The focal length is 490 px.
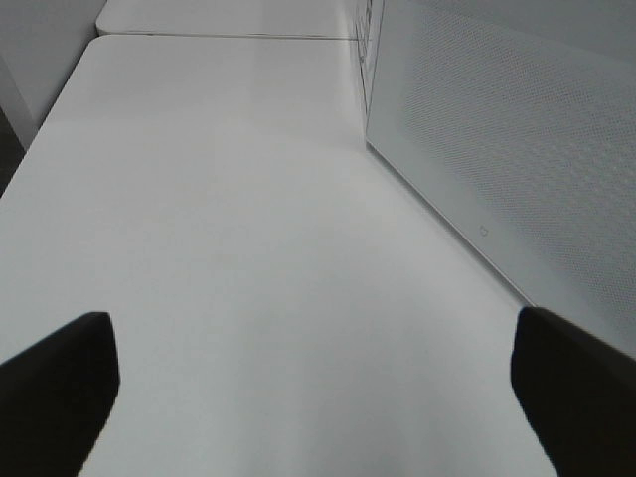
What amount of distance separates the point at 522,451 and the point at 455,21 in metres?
0.306

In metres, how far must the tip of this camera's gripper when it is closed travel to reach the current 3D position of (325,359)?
0.262

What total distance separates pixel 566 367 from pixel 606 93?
0.766 feet

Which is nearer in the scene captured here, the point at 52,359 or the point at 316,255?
the point at 52,359

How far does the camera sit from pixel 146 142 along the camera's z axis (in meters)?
0.543

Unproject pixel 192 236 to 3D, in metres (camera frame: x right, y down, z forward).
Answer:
(-0.114, 0.018, 0.453)

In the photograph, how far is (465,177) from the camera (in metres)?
0.418

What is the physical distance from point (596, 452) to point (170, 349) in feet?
1.089

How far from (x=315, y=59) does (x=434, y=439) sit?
497 mm

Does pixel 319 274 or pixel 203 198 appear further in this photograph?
pixel 203 198

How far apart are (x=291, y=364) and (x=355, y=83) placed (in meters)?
0.385

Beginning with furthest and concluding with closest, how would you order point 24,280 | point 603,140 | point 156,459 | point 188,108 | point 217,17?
point 217,17 > point 188,108 > point 24,280 > point 156,459 > point 603,140

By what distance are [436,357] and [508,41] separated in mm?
231

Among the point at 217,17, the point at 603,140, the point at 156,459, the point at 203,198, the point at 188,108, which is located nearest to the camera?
the point at 603,140

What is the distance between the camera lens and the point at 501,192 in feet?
1.252

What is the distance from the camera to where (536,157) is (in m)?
0.339

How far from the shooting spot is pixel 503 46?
1.091 feet

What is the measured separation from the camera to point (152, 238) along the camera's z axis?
0.450 metres

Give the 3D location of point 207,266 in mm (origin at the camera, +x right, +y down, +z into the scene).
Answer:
(-95, 44, 428)

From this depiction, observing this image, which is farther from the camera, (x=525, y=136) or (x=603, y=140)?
(x=525, y=136)

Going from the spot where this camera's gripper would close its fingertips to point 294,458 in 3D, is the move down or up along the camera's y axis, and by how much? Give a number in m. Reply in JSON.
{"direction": "down", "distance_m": 0.126}

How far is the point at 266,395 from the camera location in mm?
351

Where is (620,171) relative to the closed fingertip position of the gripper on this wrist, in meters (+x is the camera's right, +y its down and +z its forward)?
(0.176, -0.058, 0.165)

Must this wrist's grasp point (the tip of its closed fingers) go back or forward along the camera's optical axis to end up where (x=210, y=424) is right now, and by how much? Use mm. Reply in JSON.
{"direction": "forward", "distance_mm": 216}

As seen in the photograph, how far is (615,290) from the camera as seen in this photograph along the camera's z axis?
1.036 feet

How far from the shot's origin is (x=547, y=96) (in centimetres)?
31.5

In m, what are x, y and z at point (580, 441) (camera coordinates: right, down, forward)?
(0.051, 0.043, 0.096)
